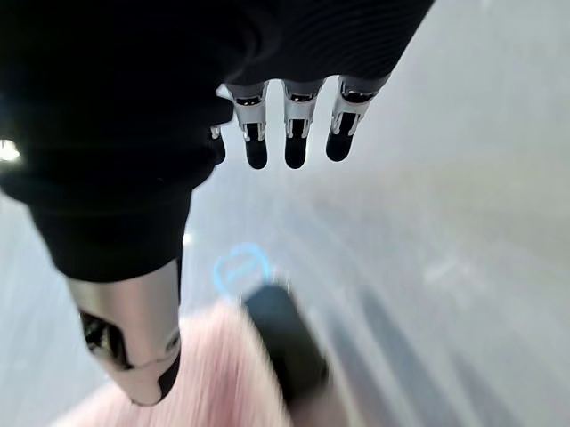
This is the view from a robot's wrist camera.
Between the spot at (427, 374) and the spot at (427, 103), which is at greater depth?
the spot at (427, 103)

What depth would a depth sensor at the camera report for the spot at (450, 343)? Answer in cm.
~18.1 cm

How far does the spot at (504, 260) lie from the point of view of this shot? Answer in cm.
~18.7 cm

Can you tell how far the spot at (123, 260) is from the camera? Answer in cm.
~5.8 cm

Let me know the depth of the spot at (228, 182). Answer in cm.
~32.2 cm

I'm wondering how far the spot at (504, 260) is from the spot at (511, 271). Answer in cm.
~0.8 cm

